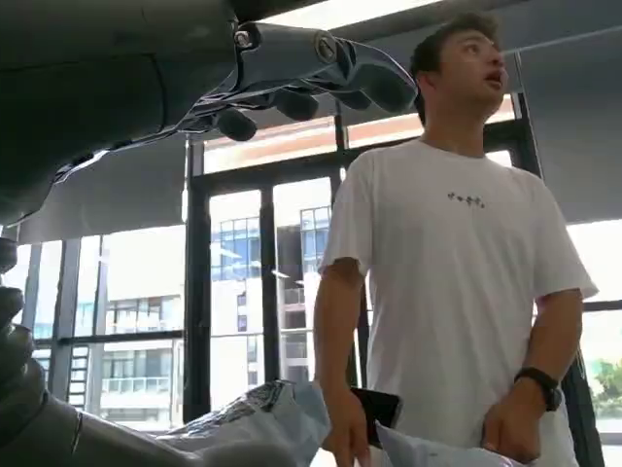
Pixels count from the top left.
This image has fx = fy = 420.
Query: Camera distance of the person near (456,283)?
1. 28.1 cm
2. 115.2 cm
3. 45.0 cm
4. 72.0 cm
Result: 4
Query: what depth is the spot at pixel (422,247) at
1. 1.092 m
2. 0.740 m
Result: 2
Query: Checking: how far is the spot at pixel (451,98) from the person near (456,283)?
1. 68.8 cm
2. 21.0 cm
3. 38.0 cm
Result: 3
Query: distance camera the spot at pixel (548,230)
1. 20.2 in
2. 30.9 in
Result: 2
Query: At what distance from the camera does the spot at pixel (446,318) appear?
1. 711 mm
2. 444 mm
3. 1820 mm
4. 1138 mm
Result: 1
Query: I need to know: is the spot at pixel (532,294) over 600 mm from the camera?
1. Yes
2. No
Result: 1
